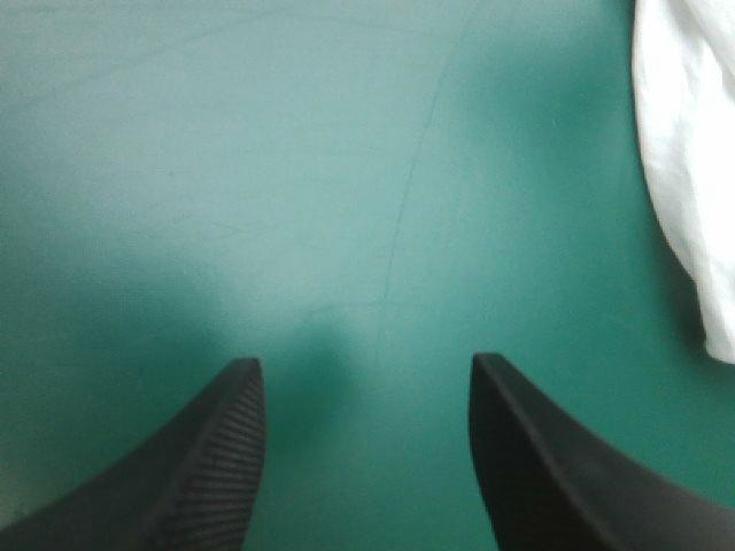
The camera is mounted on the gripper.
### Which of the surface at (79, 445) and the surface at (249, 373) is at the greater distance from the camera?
the surface at (79, 445)

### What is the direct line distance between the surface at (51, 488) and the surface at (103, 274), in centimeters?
roughly 5.8 cm

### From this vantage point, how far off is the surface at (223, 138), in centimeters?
roughly 17.3 cm

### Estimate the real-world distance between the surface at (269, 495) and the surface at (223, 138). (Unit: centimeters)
roughly 10.8 cm

